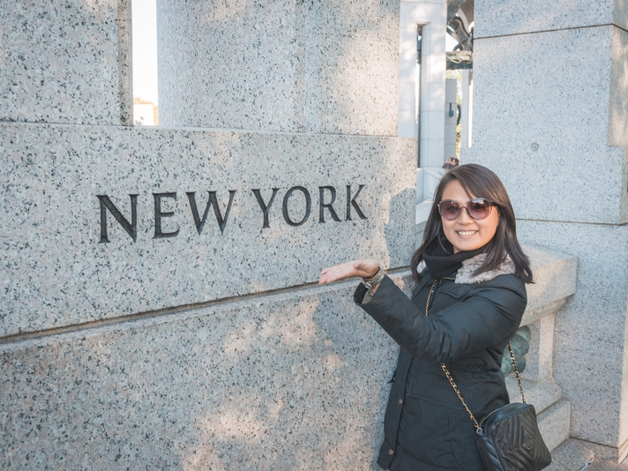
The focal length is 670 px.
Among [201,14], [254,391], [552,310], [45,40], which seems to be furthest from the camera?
[552,310]

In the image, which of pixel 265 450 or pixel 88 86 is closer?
pixel 88 86

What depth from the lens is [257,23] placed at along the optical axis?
296 centimetres

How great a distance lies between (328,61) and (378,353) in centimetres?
135

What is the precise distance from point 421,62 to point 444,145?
4.36 meters

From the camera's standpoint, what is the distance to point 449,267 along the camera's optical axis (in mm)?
2702

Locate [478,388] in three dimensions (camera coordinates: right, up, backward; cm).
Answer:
(63, -59, -258)

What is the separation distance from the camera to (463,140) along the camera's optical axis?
96.3 ft

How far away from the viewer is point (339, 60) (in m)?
2.99

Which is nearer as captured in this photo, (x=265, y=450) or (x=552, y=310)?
(x=265, y=450)

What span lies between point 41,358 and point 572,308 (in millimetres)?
3847

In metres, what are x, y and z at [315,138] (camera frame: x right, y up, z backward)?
(0.01, 0.41, -2.80)

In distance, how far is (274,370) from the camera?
266cm

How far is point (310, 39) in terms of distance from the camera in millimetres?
2893

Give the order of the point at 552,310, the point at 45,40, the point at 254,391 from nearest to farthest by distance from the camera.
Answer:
1. the point at 45,40
2. the point at 254,391
3. the point at 552,310

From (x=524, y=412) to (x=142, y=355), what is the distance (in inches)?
56.0

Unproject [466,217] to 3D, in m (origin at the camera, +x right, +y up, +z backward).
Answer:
(0.60, 0.07, -2.64)

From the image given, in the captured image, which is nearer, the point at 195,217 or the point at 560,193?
the point at 195,217

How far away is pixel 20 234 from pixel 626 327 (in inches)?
160

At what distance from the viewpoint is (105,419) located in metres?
2.14

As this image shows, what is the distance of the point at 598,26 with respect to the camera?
15.0 feet

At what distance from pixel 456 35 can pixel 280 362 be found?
31832 millimetres

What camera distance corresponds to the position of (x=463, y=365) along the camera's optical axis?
2.57 meters
